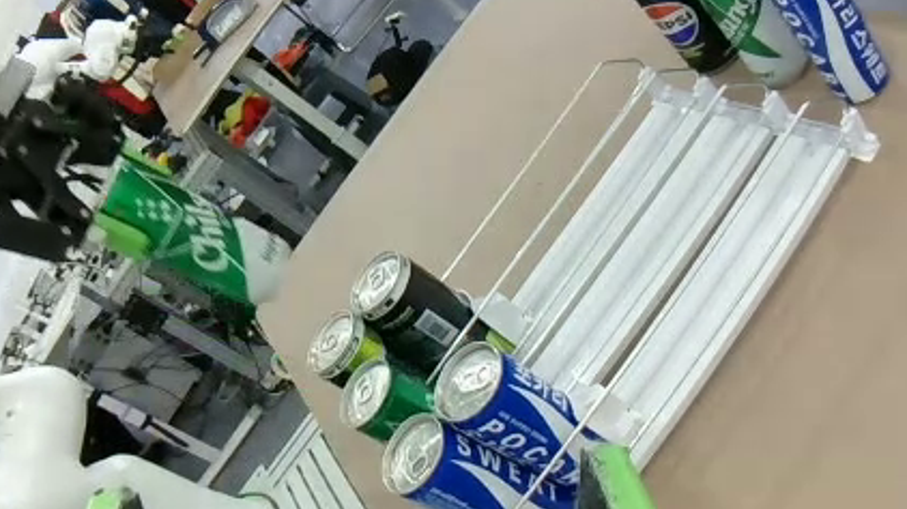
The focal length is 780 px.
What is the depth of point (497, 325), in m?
0.633
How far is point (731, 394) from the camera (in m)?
0.475
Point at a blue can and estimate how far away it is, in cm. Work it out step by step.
Location: (491, 400)
Opposite edges: (444, 365), (562, 448)
Apparent size = √((562 - 444)² + (448 - 365)²) = 144 px
Real size ≈ 8.7 cm
Depth = focal length · real size / apparent size = 780 · 8.7 / 144 = 47.1 cm
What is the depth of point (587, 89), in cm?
77.9
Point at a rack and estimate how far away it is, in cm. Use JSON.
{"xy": [628, 310], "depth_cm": 57.4}
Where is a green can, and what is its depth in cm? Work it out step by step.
Location: (381, 396)
Opposite edges: (369, 434), (401, 370)
Apparent size = √((401 - 369)² + (434 - 370)²) = 72 px
Real size ≈ 4.8 cm
Depth = focal length · real size / apparent size = 780 · 4.8 / 72 = 52.0 cm
